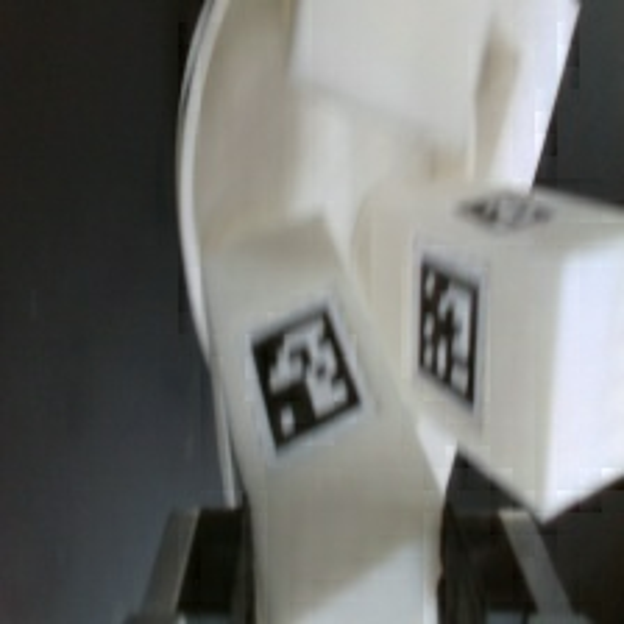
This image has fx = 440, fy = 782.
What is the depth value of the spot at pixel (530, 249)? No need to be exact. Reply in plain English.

Close to 104 mm.

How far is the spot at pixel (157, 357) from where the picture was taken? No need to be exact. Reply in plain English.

Roughly 161 mm.

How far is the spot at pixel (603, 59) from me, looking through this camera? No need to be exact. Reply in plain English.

Roughly 209 mm from the viewpoint.

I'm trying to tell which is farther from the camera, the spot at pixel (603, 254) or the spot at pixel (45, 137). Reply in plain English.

I think the spot at pixel (45, 137).

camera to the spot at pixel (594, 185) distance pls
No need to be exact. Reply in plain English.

About 221 mm from the camera.

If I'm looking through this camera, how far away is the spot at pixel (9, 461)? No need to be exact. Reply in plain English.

It's 149 mm away.

